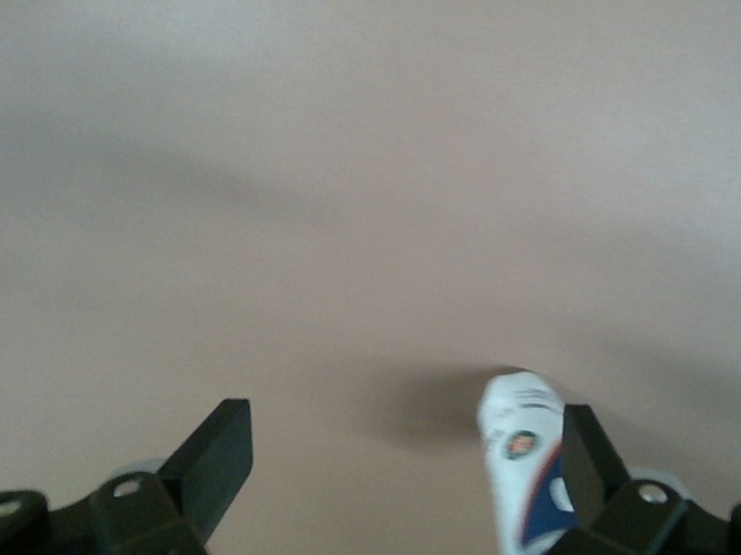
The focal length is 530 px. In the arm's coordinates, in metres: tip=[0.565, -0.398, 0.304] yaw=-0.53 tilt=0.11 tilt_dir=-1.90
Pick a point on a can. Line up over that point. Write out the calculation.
Can: at (523, 468)
Going straight down, the gripper lands at: (421, 237)
Gap right in the image ≈ 0.069 m
Gap up in the image ≈ -0.141 m
Image right, in the arm's axes = (cos(yaw), sin(yaw)) = (cos(-0.53), sin(-0.53)) = (0.863, -0.506)
Image up, in the arm's axes = (-sin(yaw), cos(yaw)) = (0.506, 0.863)
Move = gap right × image right + gap up × image up = 0.069 × (0.863, -0.506) + (-0.141) × (0.506, 0.863) = (-0.012, -0.157) m
Goal = tip + move = (0.565, -0.398) + (-0.012, -0.157) = (0.553, -0.555) m
Length of the move = √((-0.012)² + (-0.157)²) = 0.157 m
Already lined up (within 0.02 m)? 0.157 ≥ 0.02, so no
